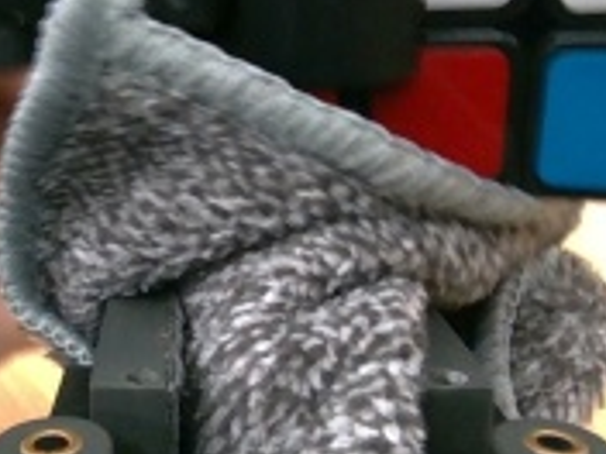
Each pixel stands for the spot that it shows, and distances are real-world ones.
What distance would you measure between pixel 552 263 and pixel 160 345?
5.4 cm

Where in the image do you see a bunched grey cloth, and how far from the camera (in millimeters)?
(297, 383), 73 millimeters

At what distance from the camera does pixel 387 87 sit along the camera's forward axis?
0.298 ft

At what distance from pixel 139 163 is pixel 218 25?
0.055 ft

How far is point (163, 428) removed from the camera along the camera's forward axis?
68 mm

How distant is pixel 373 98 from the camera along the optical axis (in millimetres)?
93

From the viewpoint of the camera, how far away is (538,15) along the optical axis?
8.5cm

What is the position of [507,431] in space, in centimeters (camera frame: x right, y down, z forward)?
(2.0, 2.0, 7.5)

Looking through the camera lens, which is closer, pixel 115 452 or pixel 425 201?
pixel 115 452

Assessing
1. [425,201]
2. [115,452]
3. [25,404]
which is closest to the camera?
[115,452]

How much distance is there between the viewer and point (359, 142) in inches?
3.52

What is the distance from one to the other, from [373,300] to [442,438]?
1.5 centimetres

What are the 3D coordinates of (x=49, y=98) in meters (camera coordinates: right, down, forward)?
(-0.029, -0.015, 0.083)

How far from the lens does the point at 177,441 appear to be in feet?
0.233

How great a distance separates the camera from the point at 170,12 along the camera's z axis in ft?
0.259

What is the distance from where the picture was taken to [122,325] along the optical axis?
0.256 ft

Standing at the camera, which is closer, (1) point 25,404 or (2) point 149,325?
(2) point 149,325
